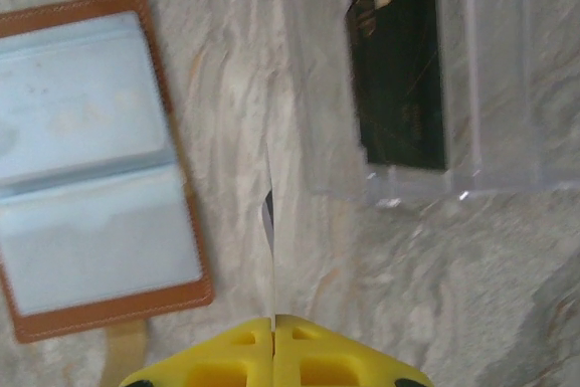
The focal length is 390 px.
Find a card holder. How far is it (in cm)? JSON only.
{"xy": [58, 99], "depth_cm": 17.9}
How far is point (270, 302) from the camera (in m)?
0.22
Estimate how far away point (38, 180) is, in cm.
18.7
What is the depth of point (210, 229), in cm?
20.8
